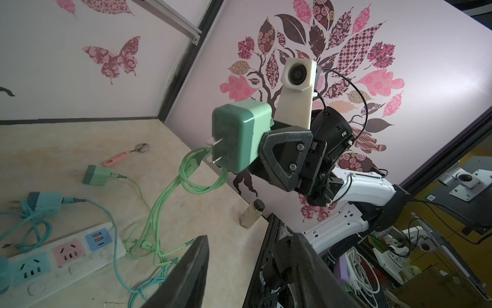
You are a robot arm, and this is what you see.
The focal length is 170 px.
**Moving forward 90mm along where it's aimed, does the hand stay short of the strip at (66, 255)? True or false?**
True.

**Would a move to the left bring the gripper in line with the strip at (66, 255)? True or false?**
True.

